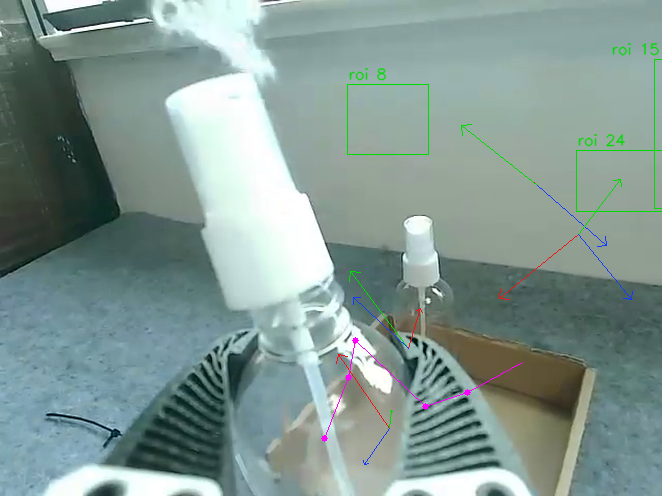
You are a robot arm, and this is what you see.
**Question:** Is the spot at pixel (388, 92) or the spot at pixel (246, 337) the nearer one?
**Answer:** the spot at pixel (246, 337)

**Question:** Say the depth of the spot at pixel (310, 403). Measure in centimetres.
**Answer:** 9.8 cm

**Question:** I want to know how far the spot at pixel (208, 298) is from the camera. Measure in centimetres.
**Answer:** 50.9 cm

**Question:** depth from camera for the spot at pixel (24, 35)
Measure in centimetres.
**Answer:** 60.1 cm

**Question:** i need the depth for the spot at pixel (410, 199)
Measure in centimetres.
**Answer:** 51.5 cm

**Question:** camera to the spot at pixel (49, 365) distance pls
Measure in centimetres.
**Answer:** 44.0 cm

